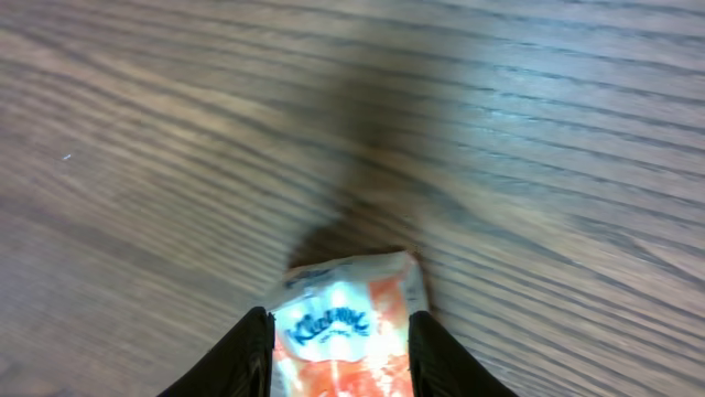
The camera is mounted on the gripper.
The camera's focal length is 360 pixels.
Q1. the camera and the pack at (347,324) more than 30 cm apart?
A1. No.

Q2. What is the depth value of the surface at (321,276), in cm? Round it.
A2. Around 12 cm.

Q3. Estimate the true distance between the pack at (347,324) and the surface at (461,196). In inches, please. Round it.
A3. Around 2 in.

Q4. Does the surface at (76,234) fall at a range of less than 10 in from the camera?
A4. Yes.

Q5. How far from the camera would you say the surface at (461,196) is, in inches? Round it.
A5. Around 5 in.

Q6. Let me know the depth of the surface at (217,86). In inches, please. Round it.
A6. Around 5 in.

